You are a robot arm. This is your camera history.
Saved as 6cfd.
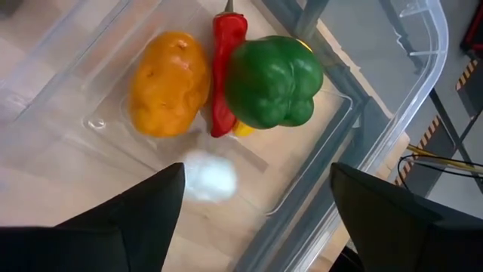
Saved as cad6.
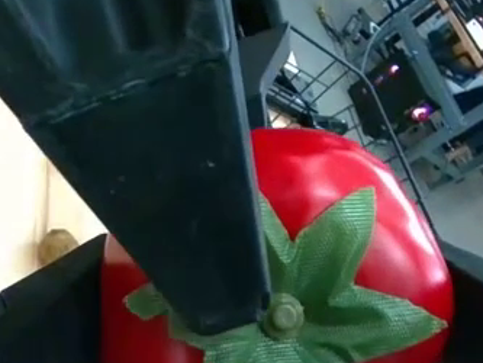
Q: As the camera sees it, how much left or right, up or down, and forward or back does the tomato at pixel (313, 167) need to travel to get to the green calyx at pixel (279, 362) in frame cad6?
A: Left by 0.7 cm / down by 3.0 cm / back by 0.8 cm.
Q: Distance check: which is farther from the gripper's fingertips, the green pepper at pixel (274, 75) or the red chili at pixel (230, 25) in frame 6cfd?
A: The red chili.
